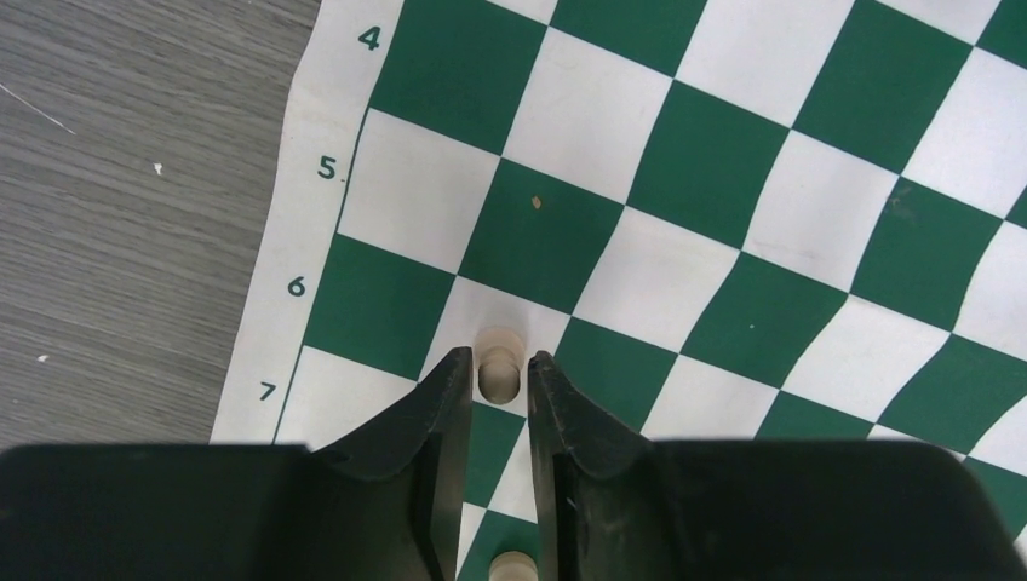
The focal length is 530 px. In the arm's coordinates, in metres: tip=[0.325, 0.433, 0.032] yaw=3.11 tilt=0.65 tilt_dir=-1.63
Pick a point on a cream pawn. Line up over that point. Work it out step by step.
Cream pawn: at (498, 378)
Spot straight below the gripper: (496, 360)
Offset right in the image ~ 0.000 m
Offset up in the image ~ -0.001 m
Image right, in the arm's axes = (cos(yaw), sin(yaw)) = (cos(3.11), sin(3.11)) = (-1.000, 0.032)
Image up, in the arm's axes = (-sin(yaw), cos(yaw)) = (-0.032, -1.000)
Move = offset right * image right + offset up * image up = 0.000 * (-1.000, 0.032) + (-0.001) * (-0.032, -1.000) = (0.000, 0.001) m
Target = tip + move = (0.325, 0.433) + (0.000, 0.001) = (0.325, 0.434) m
Distance to move = sqrt(0.000**2 + 0.001**2) = 0.001 m
Lined up already (within 0.02 m)? 0.001 < 0.02, so yes
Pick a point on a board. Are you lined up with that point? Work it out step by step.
Board: at (713, 157)
Spot straight below the gripper: (496, 360)
Offset right in the image ~ 0.061 m
Offset up in the image ~ 0.057 m
Image right, in the arm's axes = (cos(yaw), sin(yaw)) = (cos(3.11), sin(3.11)) = (-1.000, 0.032)
Image up, in the arm's axes = (-sin(yaw), cos(yaw)) = (-0.032, -1.000)
Move = offset right * image right + offset up * image up = 0.061 * (-1.000, 0.032) + 0.057 * (-0.032, -1.000) = (-0.063, -0.055) m
Target = tip + move = (0.325, 0.433) + (-0.063, -0.055) = (0.262, 0.378) m
Distance to move = sqrt((-0.063)**2 + (-0.055)**2) = 0.084 m
Lined up (within 0.02 m)? 0.084 >= 0.02, so no
